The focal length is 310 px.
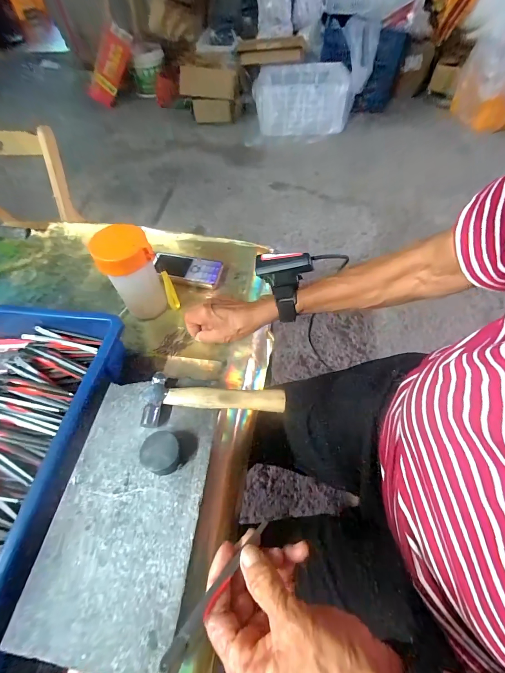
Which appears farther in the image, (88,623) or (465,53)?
(465,53)

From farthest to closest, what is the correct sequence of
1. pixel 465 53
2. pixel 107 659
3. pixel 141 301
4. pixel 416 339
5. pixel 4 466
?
pixel 465 53
pixel 416 339
pixel 141 301
pixel 4 466
pixel 107 659

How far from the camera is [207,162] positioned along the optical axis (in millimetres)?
1600

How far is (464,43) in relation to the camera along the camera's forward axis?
1.806 metres

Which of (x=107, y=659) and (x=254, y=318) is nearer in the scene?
(x=107, y=659)

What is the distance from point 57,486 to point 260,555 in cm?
22.4

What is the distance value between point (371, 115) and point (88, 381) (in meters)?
2.405

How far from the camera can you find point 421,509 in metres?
0.268

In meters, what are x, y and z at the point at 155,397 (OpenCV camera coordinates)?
(-0.103, 0.065, 0.328)

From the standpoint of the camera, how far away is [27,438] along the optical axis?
12.94 inches

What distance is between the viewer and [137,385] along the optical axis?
358 millimetres

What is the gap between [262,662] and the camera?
176 millimetres

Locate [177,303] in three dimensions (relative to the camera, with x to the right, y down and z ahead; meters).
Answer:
(-0.117, -0.051, 0.482)

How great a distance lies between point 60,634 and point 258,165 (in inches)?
75.96

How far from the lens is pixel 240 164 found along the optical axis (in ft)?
5.564

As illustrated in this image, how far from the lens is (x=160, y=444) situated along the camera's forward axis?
0.299m

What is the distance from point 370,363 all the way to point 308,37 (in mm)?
2304

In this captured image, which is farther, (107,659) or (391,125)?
(391,125)

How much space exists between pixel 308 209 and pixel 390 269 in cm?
145.1

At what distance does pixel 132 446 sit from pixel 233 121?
90.34 inches

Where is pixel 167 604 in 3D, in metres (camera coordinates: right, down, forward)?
(-0.068, 0.214, 0.245)

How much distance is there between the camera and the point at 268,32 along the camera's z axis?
6.311 feet

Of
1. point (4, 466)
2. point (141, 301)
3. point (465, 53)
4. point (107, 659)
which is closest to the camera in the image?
point (107, 659)
